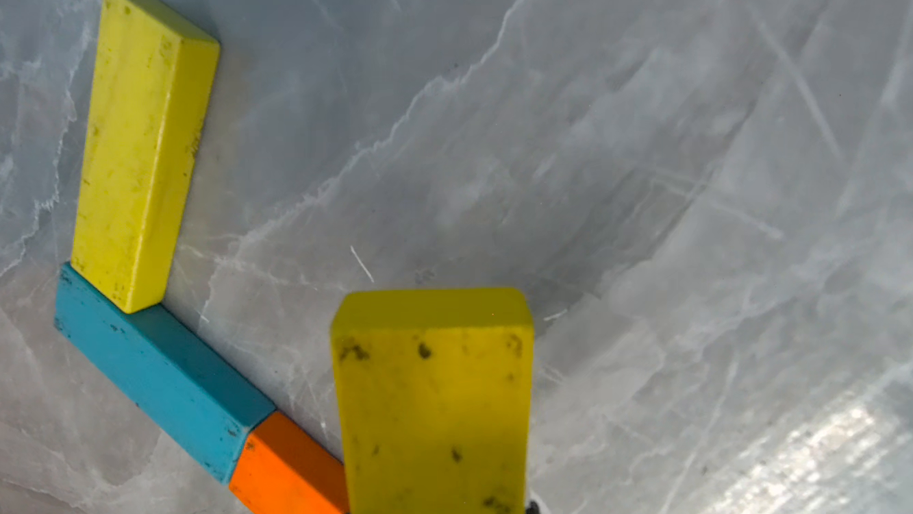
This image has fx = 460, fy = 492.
Need the blue block at (146, 351)'s length. -> 90 mm.
How wide is the blue block at (146, 351), for grasping purposes? -> 32 mm.
How far away from the viewer does the blue block at (146, 351) sit? -> 159 mm.
